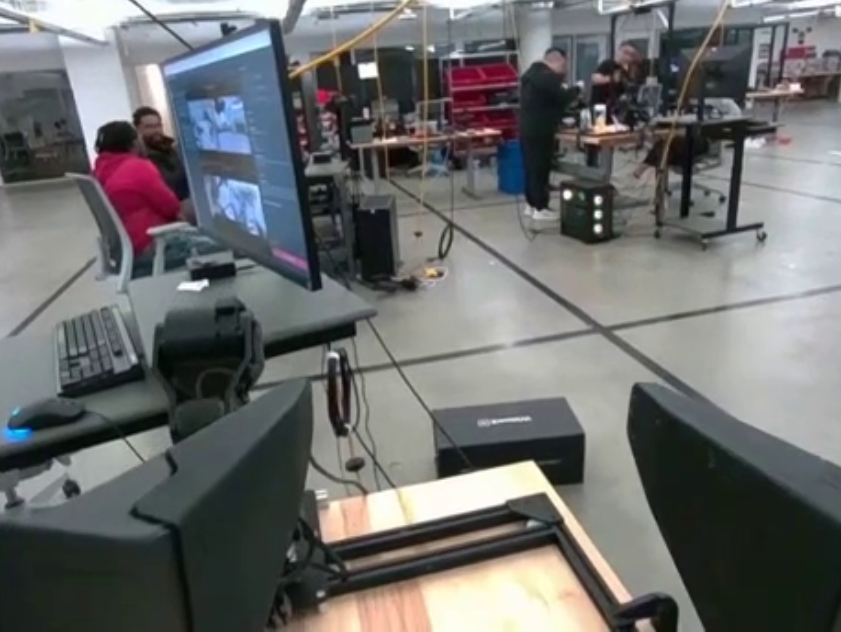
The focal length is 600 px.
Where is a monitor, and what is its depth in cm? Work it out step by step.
Location: (234, 116)
Opposite edges: (219, 41), (268, 267)
Apparent size = √((268 − 219)² + (267 − 41)²) = 231 px
True size ≈ 41.6 cm
Distance = focal length × true size / apparent size = 600 × 41.6 / 231 = 108.1 cm
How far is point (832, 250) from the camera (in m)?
4.52
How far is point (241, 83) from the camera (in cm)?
102.5
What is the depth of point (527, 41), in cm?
576.8
